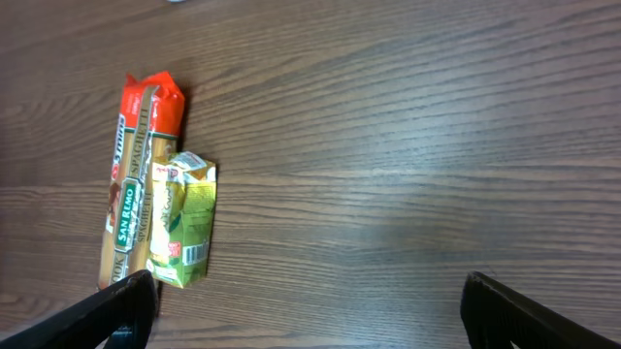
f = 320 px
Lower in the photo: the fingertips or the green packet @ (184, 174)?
the fingertips

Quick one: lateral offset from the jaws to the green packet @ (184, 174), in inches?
5 inches to the left

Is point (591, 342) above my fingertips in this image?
no

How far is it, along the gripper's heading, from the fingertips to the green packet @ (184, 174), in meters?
0.22 meters

